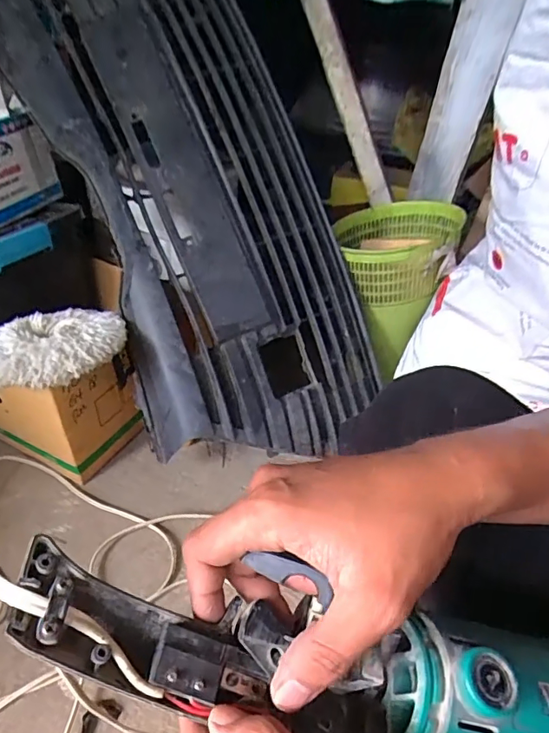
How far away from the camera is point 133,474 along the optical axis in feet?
2.87

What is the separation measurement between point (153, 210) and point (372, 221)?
1.409 feet

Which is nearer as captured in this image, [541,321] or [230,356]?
[541,321]

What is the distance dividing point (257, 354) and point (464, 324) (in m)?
0.29

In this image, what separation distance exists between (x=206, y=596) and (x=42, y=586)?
0.08 metres

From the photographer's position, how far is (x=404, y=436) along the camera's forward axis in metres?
0.47

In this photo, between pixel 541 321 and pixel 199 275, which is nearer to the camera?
pixel 541 321

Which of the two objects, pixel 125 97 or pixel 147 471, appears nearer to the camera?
pixel 125 97

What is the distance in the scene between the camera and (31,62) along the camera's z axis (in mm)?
778

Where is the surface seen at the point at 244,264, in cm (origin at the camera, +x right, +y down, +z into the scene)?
(-5.3, -14.6, 82.6)

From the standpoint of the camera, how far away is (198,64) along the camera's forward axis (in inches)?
32.95

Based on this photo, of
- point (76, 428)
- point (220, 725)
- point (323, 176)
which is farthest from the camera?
point (323, 176)

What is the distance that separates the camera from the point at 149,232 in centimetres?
80.7

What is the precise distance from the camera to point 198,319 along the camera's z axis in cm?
78.7

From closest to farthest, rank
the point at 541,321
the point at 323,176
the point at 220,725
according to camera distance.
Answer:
the point at 220,725
the point at 541,321
the point at 323,176

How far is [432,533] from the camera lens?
0.719ft

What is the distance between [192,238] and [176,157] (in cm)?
12.0

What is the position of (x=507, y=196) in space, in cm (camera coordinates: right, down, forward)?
(25.1, -17.5, 65.3)

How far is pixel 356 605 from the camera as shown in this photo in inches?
7.97

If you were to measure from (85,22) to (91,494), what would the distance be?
686 mm

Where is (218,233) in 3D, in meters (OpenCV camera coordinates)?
(-0.091, -0.187, 0.811)

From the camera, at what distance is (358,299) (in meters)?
0.93

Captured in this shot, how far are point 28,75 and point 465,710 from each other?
91.1 centimetres
